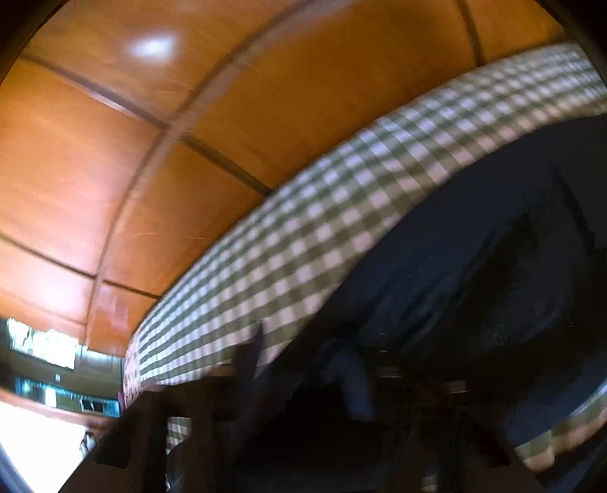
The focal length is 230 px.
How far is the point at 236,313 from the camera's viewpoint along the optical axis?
207mm

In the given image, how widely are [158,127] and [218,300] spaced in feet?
0.629

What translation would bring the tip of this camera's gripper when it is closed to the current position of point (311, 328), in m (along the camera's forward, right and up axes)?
(0.025, 0.004, -0.009)

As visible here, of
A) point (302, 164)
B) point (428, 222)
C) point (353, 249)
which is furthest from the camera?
point (302, 164)

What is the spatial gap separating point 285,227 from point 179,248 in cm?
20.3

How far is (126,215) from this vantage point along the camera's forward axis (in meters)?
0.236

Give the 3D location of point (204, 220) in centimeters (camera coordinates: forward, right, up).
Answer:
(28.5, -13.3, 5.6)

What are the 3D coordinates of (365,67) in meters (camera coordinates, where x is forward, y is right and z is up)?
(0.165, 0.060, 0.193)

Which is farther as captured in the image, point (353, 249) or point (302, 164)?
point (302, 164)

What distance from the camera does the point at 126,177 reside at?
19.7cm

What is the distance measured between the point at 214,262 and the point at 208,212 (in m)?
0.069

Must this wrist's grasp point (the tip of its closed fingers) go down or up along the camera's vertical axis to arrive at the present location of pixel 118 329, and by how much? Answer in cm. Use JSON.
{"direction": "down", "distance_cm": 14.7}

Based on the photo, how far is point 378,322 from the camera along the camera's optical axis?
137mm

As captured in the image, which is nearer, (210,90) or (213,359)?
(210,90)

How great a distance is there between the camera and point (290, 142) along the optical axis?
8.96 inches

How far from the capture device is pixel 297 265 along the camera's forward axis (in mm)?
180

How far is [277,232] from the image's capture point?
8.16 inches

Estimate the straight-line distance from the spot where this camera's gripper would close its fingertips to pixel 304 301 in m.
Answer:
0.037

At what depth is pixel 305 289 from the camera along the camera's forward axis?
0.554 ft

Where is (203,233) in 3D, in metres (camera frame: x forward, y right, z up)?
(0.303, -0.141, 0.040)

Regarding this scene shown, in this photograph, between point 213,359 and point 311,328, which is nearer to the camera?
point 311,328

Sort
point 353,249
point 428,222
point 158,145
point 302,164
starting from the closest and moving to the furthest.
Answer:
point 428,222 < point 353,249 < point 158,145 < point 302,164

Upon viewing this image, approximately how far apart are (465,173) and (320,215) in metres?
0.116

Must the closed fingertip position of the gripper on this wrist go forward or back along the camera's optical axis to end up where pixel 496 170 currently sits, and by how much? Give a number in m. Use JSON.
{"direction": "back", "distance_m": 0.021}

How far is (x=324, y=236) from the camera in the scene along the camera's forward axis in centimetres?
17.4

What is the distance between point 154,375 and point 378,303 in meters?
0.375

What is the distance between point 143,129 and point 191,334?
23.7 cm
